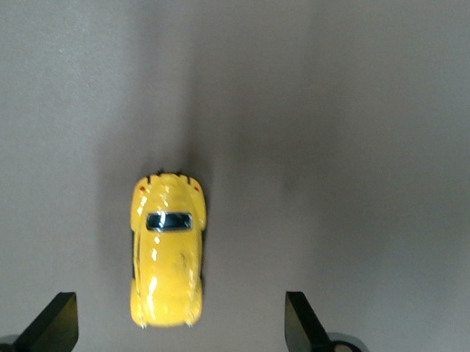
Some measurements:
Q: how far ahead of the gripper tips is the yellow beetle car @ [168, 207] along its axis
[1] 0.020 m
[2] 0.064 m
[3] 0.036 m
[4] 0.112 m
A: 3
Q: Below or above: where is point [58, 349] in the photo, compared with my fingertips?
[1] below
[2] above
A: 1
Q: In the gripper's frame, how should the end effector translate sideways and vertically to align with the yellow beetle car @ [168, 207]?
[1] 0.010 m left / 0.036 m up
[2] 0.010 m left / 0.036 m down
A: 1
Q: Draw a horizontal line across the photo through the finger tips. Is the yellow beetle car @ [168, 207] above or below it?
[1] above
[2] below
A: 1
